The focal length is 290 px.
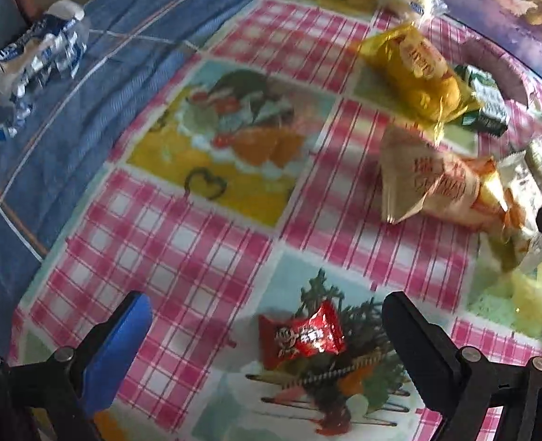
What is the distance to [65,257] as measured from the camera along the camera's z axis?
15.3 cm

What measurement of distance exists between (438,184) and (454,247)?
53 mm

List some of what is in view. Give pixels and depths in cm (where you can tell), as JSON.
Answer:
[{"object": "crumpled blue-white wrapper", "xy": [32, 50]}, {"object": "checked tablecloth", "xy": [191, 238], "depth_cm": 16.1}, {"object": "small red candy packet", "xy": [301, 338], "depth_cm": 14.2}]

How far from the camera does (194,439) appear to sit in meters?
0.12

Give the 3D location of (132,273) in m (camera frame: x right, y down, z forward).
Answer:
(-0.081, 0.031, 0.153)

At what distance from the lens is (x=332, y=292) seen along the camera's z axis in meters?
0.15

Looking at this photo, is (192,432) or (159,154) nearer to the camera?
(192,432)

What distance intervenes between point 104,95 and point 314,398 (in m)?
0.27

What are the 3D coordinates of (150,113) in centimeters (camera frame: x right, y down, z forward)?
(-9.1, -8.1, 19.4)

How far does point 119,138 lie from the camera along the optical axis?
7.31 inches

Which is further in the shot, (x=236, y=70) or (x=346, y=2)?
(x=346, y=2)

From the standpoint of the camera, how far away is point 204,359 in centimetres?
13.6

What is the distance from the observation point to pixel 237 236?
0.16 metres

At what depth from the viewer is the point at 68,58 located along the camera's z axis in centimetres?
19.7

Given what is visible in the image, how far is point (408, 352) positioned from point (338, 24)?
0.29m

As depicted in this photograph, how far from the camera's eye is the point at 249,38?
0.741ft

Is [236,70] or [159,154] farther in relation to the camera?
[236,70]

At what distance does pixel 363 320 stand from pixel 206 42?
25.7 cm
